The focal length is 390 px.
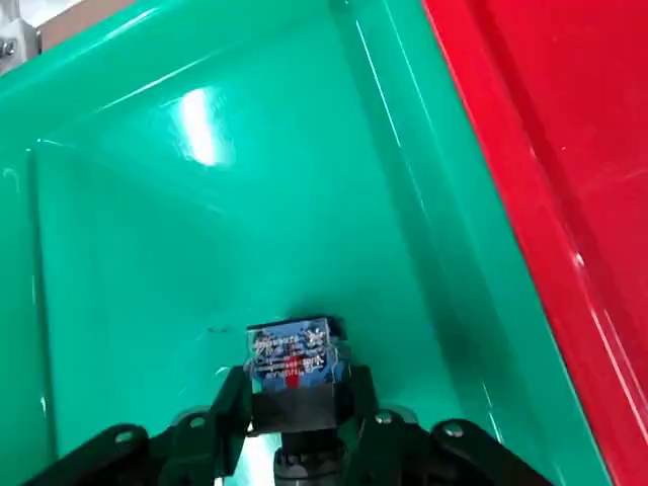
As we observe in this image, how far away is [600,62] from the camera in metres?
0.16

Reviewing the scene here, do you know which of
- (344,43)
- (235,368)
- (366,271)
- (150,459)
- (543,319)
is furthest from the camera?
(344,43)

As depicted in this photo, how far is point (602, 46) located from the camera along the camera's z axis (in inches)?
6.36

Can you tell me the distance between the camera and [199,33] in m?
0.20

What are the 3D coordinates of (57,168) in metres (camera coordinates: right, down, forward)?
(-0.163, -0.046, 0.236)

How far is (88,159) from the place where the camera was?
23.1 centimetres

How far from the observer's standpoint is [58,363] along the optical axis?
0.694 ft

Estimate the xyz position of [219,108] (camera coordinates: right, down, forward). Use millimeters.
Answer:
(-57, -73, 210)

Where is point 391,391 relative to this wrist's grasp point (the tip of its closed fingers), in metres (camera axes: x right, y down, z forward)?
(0.036, 0.006, 0.005)

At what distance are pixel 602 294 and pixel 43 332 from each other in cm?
27.4

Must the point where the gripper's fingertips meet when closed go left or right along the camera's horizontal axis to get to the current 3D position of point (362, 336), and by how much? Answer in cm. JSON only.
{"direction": "right", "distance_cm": 2.5}

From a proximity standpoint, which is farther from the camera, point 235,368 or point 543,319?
point 235,368

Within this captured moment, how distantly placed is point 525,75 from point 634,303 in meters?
0.10

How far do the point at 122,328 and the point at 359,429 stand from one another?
14.8 centimetres

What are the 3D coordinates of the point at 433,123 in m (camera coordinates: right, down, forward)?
(0.041, -0.046, 0.148)

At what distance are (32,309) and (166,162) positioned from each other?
113 millimetres

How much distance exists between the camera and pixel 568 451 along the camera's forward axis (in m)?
0.12

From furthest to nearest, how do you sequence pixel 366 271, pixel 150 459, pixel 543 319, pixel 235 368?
1. pixel 366 271
2. pixel 235 368
3. pixel 543 319
4. pixel 150 459

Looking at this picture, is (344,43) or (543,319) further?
(344,43)

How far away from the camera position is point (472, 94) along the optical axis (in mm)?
161

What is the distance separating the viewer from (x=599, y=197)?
0.498ft

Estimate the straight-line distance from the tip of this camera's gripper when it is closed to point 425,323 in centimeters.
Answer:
5.5

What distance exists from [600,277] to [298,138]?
142mm

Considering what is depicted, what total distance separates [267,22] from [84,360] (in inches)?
8.02

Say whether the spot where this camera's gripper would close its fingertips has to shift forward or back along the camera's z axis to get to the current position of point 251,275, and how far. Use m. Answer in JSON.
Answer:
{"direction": "forward", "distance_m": 0.032}

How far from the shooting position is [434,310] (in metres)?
0.16

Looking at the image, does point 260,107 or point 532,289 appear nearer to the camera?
point 532,289
